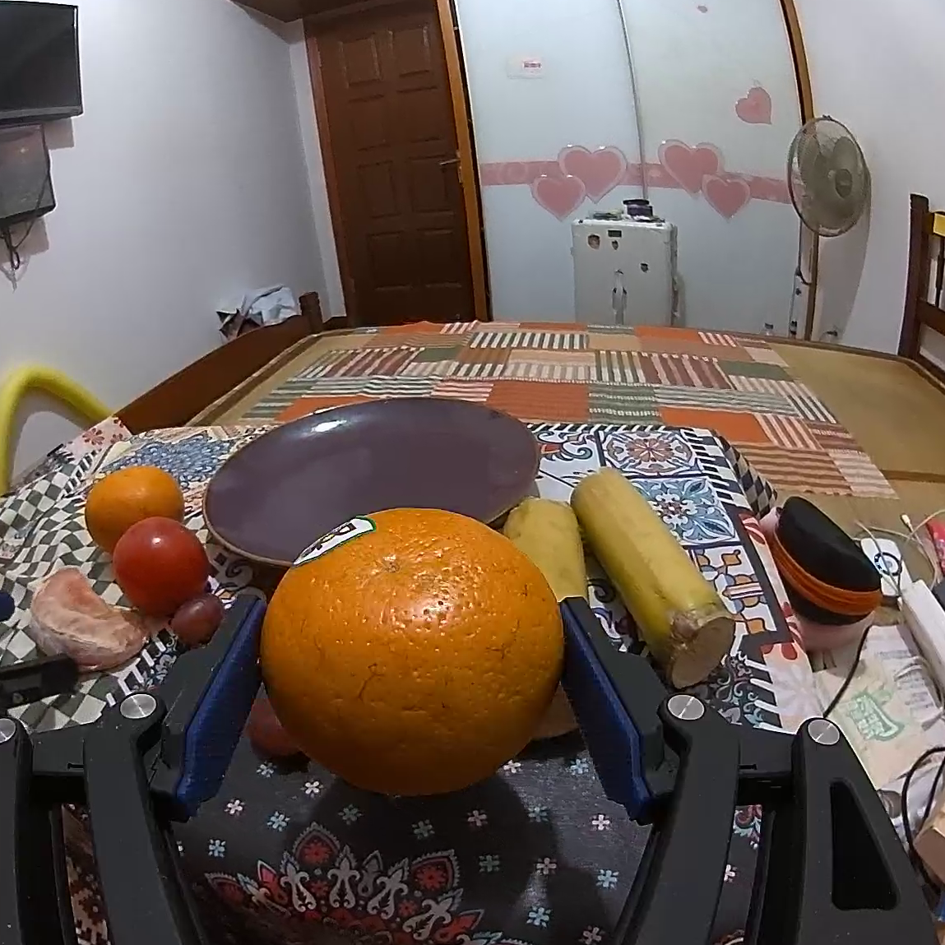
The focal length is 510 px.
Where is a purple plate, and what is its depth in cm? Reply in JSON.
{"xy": [373, 470], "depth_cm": 31.5}
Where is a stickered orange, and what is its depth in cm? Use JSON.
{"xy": [414, 651], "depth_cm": 8.4}
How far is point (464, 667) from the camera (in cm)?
8.4
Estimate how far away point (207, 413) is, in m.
1.014
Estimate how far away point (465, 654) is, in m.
0.085
